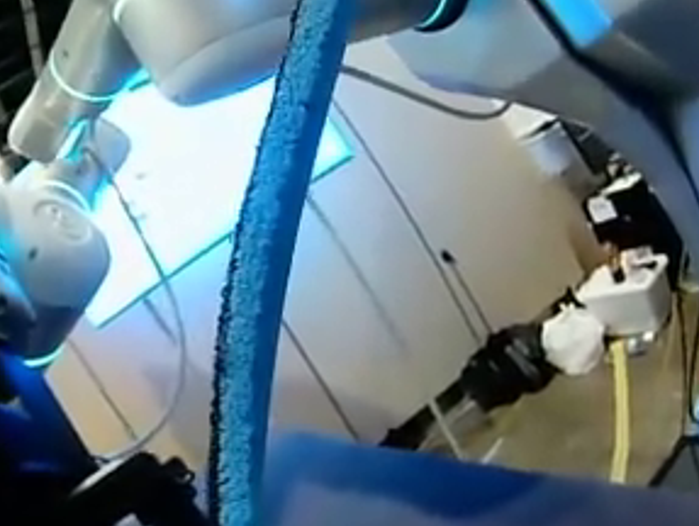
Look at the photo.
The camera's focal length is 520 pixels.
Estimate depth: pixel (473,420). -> 2.24 m.
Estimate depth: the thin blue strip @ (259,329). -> 0.07 m.
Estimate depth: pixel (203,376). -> 2.03 m.
